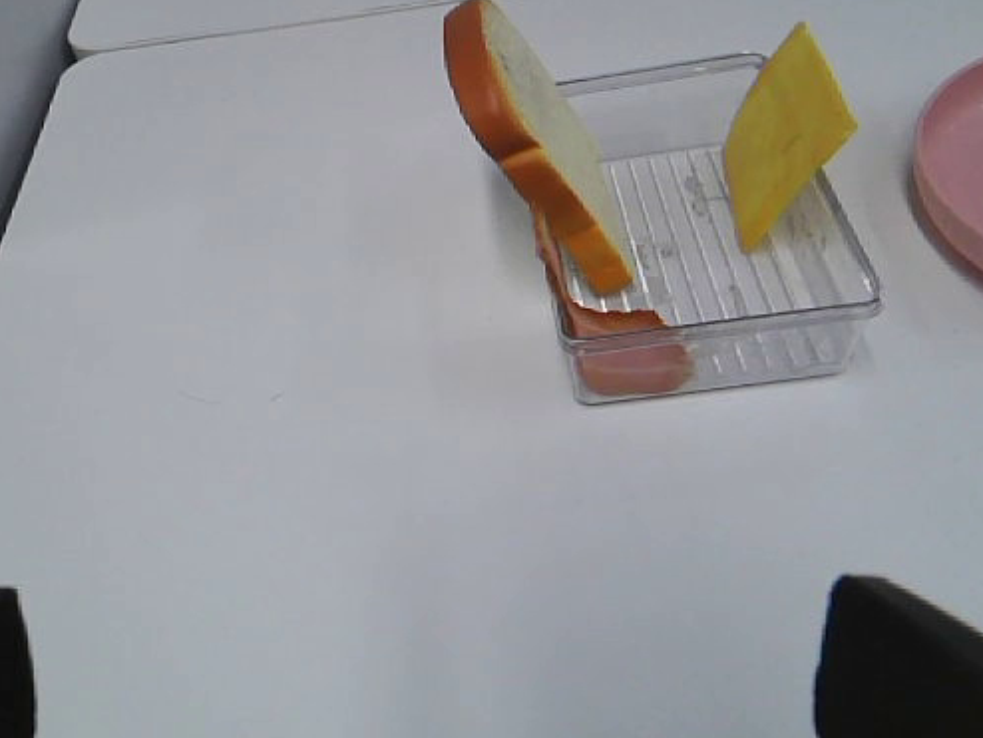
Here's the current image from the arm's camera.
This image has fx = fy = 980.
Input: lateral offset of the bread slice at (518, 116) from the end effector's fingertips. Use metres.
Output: 0.043 right
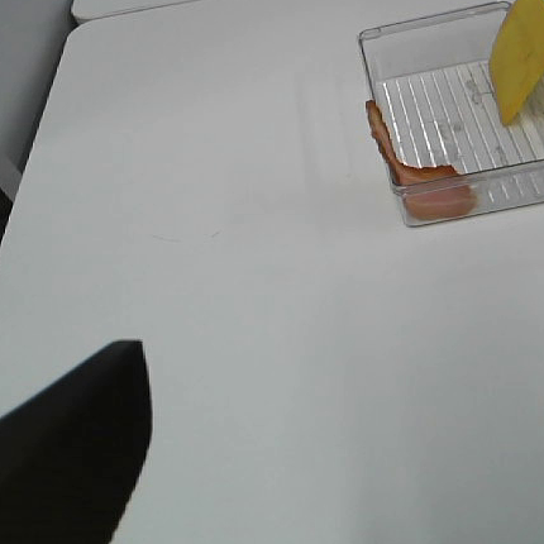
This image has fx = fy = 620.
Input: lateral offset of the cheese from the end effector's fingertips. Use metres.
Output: 0.140 right
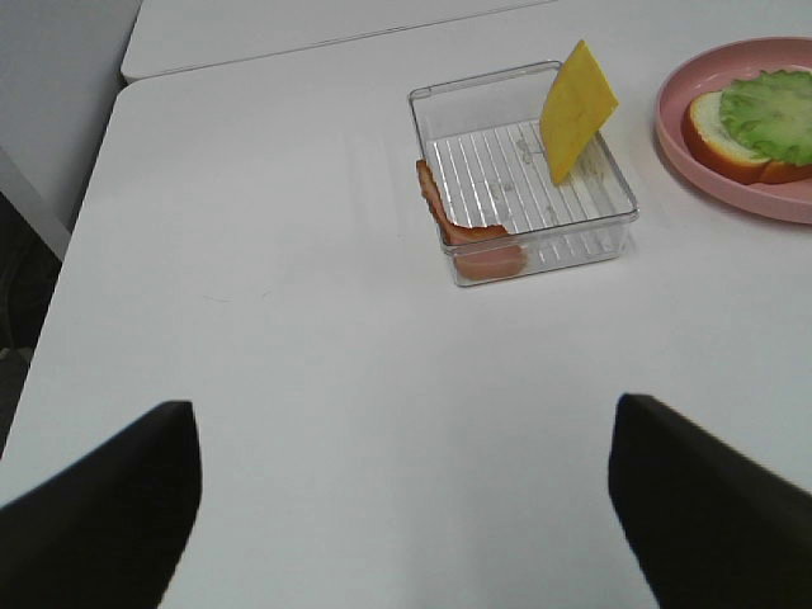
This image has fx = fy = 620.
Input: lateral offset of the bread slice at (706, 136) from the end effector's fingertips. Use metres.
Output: 0.235 right
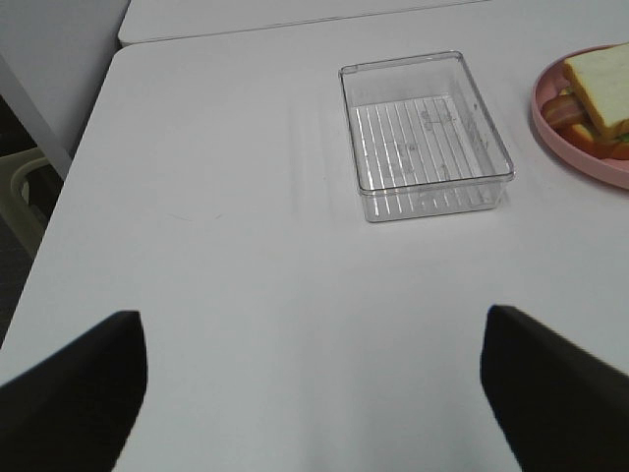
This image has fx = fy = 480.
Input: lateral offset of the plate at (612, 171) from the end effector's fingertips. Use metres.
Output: 0.266 right
